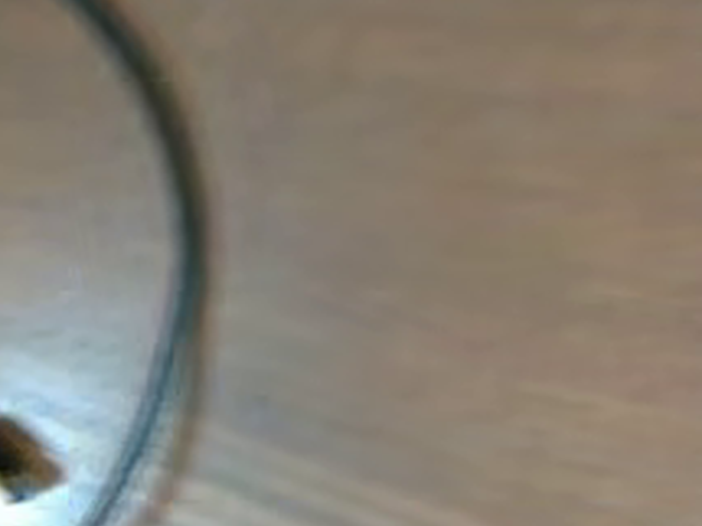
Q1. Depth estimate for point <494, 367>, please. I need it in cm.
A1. Somewhere near 25.2 cm.

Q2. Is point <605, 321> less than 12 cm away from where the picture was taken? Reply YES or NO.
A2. NO

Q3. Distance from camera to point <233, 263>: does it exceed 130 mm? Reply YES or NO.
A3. YES

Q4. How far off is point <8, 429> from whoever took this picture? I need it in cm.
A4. 34.4 cm from the camera.

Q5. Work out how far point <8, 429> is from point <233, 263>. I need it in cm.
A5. About 11.4 cm, straight-line.

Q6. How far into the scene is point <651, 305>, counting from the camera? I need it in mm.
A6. The depth is 231 mm.

